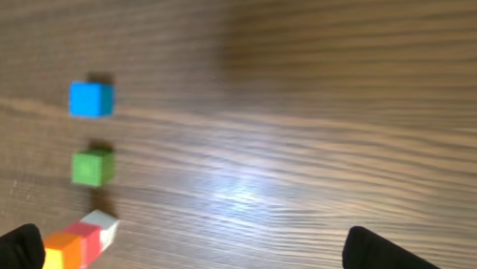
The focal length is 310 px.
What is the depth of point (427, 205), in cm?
23.8
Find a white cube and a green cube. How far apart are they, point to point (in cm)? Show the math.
White cube: at (97, 218), depth ≈ 29.1 cm
Green cube: at (91, 161), depth ≈ 27.5 cm
Difference in the image plane ≈ 5.4 cm
Depth difference = 29.1 - 27.5 = 1.6 cm
Distance = √(difference in the image plane² + depth difference²) = √(5.4² + 1.6²) = 5.6 cm
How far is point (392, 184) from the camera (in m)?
0.242
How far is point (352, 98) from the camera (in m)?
0.242
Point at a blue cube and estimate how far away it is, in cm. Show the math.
Pixel: (91, 94)
Edges: (69, 99), (113, 99)
Size in pixels = 113 - 69 = 44 px
Actual size ≈ 3.7 cm
Depth = focal length · actual size / size in pixels = 310 · 3.7 / 44 = 26.1 cm
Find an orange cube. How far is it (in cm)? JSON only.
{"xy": [62, 242], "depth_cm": 24.1}
